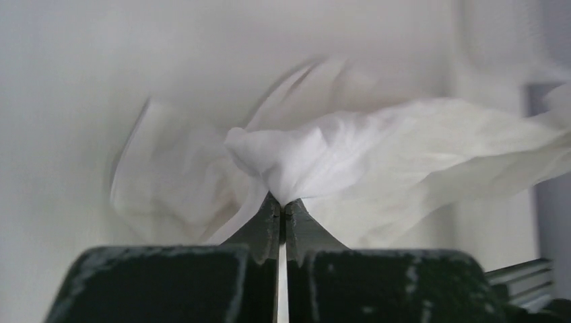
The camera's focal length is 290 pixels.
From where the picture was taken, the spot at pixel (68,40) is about 237 mm away.
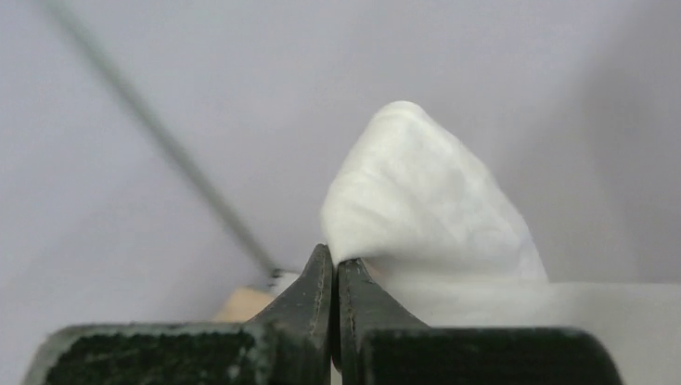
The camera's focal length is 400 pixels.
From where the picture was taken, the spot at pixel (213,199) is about 981 mm away.
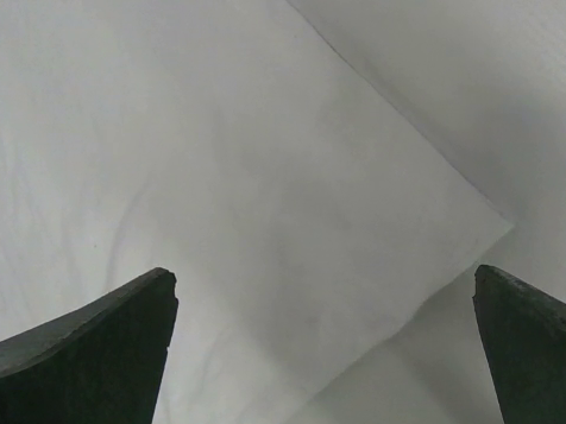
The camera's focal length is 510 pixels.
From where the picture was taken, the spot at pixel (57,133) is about 300 mm away.
